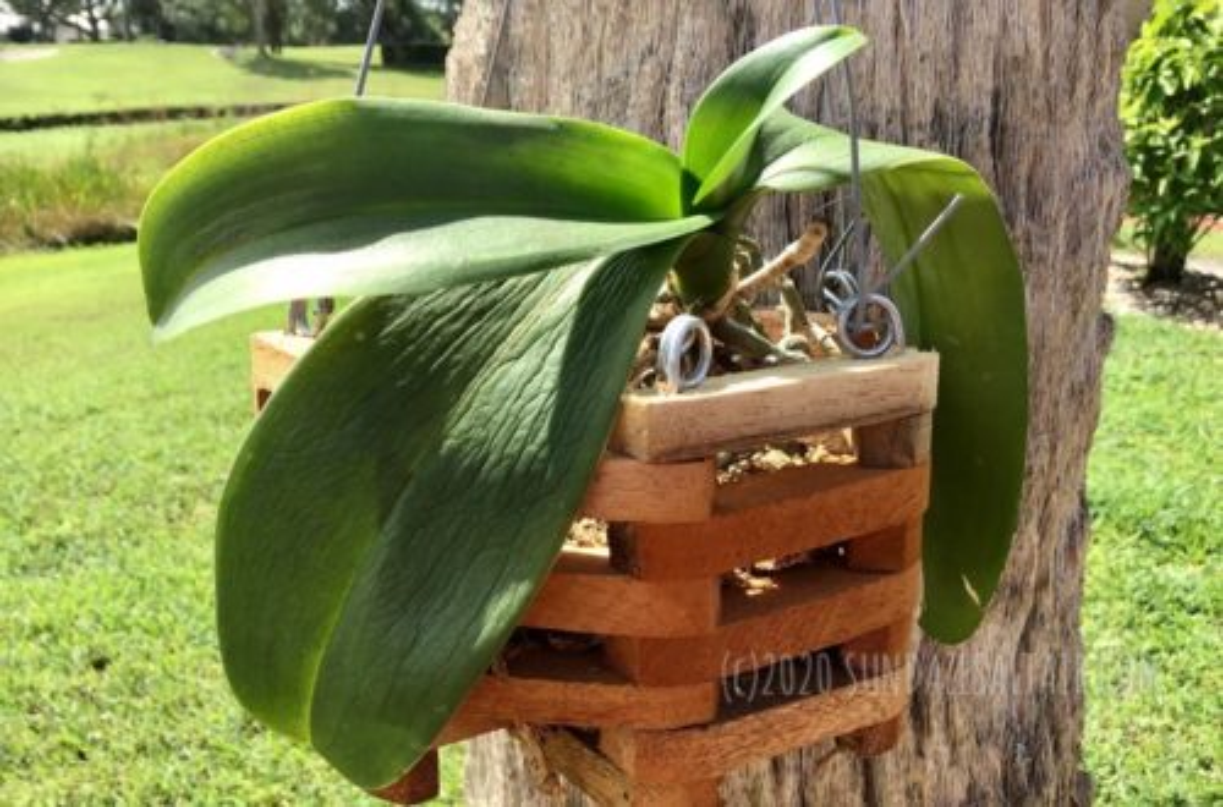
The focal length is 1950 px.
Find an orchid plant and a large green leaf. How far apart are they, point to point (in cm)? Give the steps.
Orchid plant: pixel (522, 365), depth ≈ 60.9 cm
Large green leaf: pixel (395, 206), depth ≈ 61.4 cm
Difference in the image plane ≈ 6.4 cm
Depth difference = 61.4 - 60.9 = 0.5 cm
Distance = √(difference in the image plane² + depth difference²) = √(6.4² + 0.5²) = 6.4 cm
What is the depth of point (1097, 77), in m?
0.85
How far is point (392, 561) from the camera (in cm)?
59.6
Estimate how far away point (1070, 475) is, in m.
0.91
